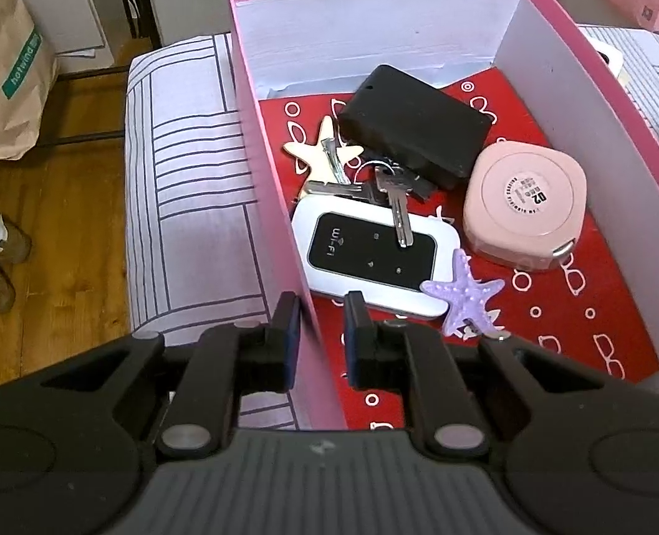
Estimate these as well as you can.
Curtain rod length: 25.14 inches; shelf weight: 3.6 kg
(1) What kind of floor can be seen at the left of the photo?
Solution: It is a brown wooden floor.
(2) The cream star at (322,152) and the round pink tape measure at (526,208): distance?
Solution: It's about 0.126 m.
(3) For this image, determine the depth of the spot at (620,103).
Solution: I'd estimate 0.220 m.
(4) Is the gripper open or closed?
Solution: The gripper is open, with a gap between its two jaws.
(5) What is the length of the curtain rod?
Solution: 25.14 inches
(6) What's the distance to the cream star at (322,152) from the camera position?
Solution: Approximately 0.280 m.
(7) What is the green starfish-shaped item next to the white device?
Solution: The starfish-shaped item next to the white device is purple, not green.
